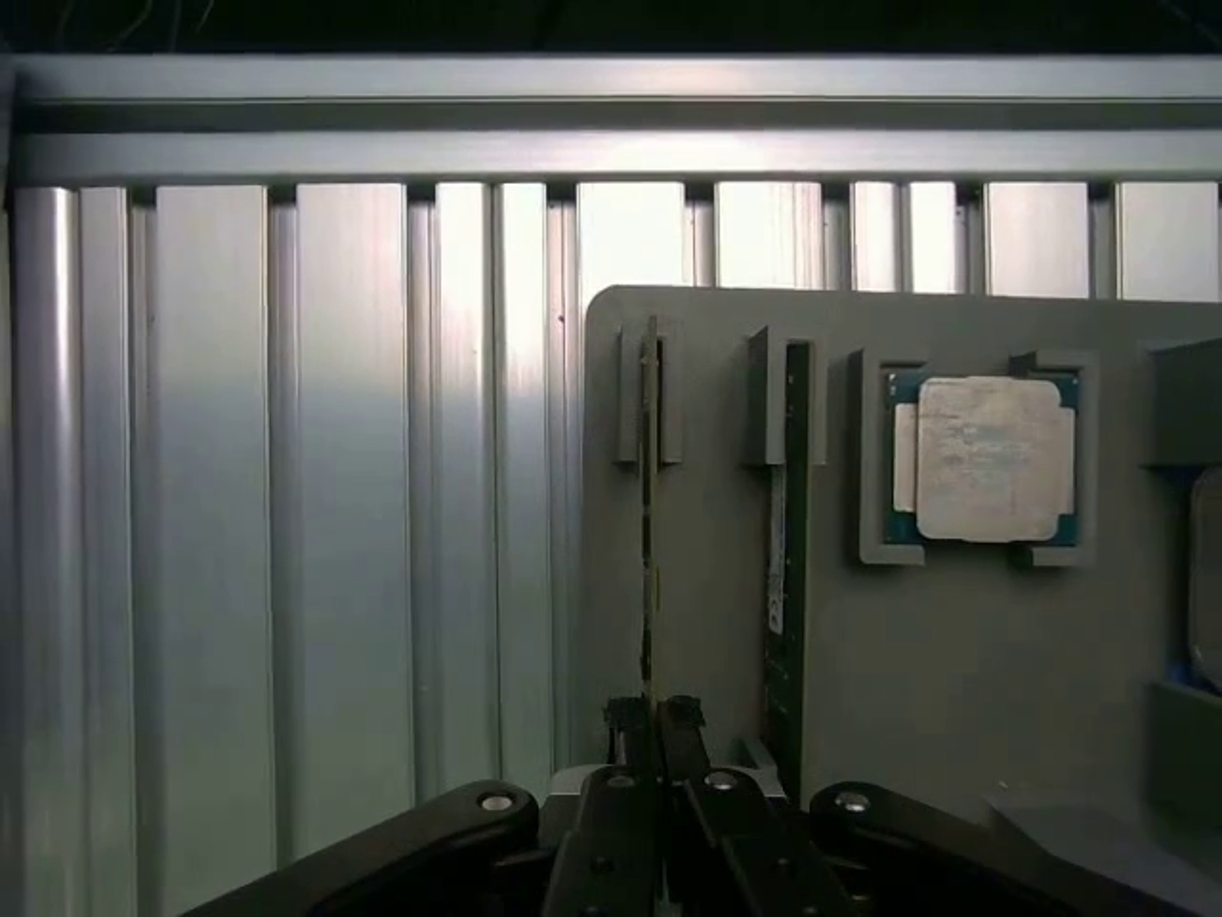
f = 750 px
[request] Which way should the camera pan to bring the square silver processor to the centre of the view, left or right?
[reply] Right
[request] With pixel x increasing to the right, is the image centre's x minus the grey holder at pixel [953, 669]'s x-coordinate positive or negative?
[reply] Negative
